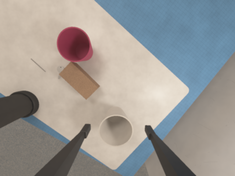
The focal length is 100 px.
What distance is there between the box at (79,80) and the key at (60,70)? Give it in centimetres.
9.1
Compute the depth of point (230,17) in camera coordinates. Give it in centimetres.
32.1
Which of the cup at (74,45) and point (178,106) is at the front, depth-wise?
cup at (74,45)
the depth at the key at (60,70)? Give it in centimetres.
32.6
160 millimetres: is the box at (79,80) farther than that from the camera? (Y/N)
Y.
